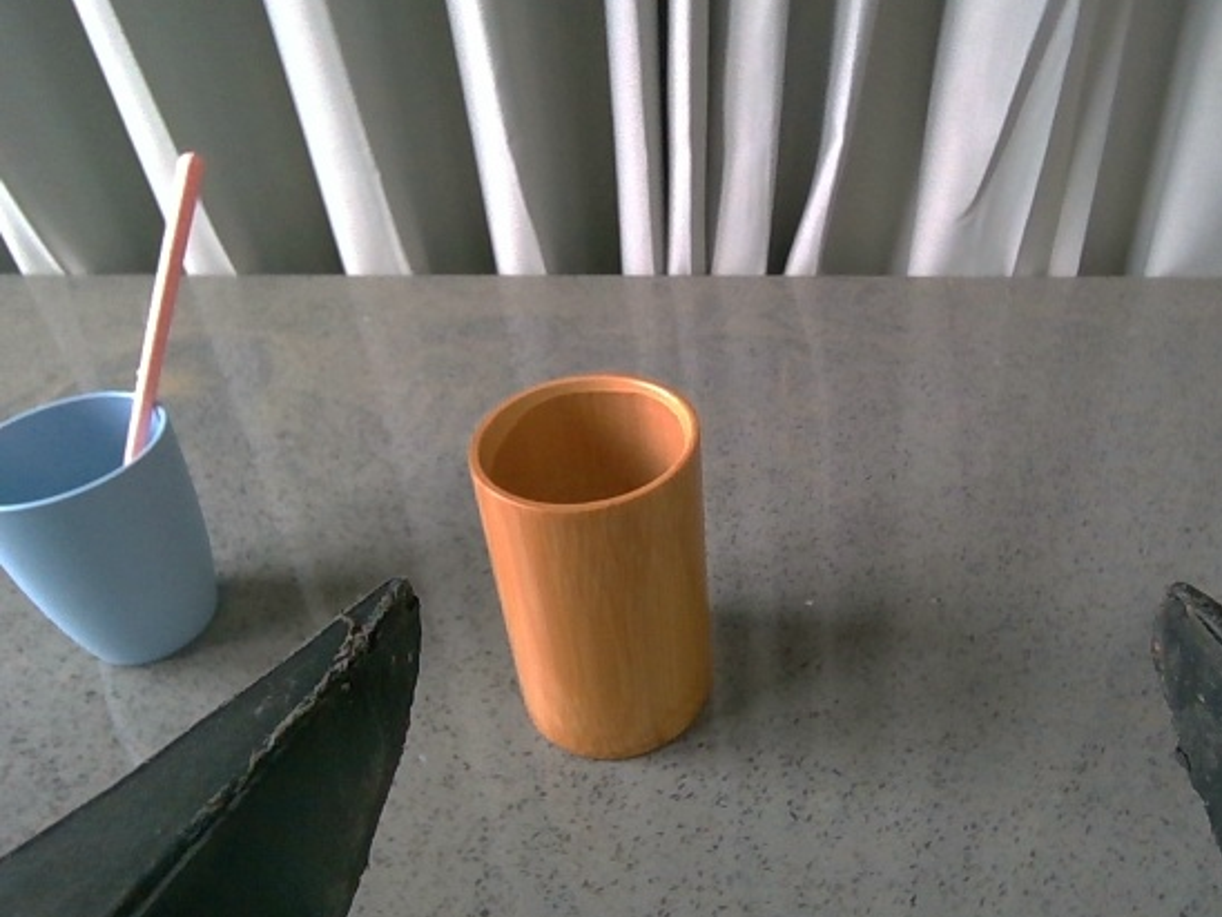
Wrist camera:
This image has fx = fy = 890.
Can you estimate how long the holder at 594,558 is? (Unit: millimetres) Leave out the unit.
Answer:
148
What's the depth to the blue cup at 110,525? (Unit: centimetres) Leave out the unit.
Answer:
34.3
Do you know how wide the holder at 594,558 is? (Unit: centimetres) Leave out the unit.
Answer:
7.5
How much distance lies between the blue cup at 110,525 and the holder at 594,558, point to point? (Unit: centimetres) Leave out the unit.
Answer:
20.4
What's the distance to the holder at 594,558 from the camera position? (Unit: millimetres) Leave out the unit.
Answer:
289
